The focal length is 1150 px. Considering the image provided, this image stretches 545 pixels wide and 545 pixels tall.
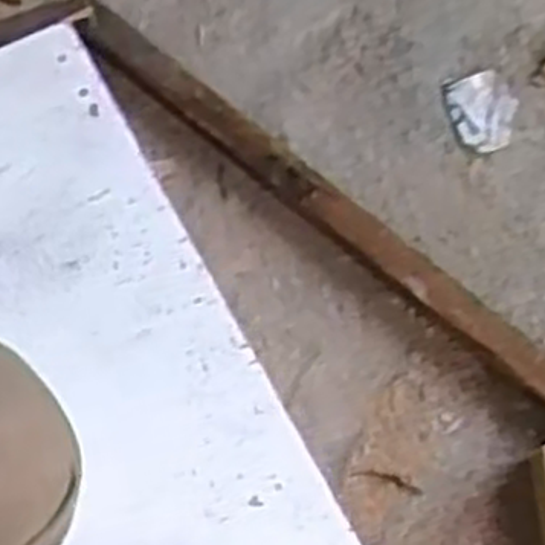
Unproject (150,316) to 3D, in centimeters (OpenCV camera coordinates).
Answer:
(-6.4, 2.3, 60.6)

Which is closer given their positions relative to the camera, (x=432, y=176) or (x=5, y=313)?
(x=5, y=313)

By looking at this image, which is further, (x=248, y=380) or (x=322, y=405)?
(x=322, y=405)

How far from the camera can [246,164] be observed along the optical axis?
36.14 inches

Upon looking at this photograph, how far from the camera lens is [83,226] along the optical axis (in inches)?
24.63

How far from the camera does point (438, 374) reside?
2.855ft

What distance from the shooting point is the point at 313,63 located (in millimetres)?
972

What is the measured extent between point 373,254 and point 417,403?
11.9 centimetres

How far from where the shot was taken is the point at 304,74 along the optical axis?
0.969 m

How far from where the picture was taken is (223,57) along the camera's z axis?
0.979 m

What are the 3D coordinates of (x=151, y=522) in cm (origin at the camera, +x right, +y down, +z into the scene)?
(-6.0, 12.4, 56.4)

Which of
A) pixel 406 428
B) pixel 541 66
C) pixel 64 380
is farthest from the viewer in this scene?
pixel 541 66

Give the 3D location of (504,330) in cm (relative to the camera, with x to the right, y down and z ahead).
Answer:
(17.0, 4.3, 85.2)

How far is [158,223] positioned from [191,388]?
0.318ft

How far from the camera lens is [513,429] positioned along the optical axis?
851 millimetres

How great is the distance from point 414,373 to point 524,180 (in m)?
0.185

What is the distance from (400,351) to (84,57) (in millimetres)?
343

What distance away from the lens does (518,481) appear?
834mm

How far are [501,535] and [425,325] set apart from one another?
166 millimetres

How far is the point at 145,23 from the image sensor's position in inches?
38.95

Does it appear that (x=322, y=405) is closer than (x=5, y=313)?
No

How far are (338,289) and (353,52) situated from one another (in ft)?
0.707

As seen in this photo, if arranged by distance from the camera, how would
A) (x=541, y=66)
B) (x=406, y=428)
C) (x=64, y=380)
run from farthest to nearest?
(x=541, y=66), (x=406, y=428), (x=64, y=380)
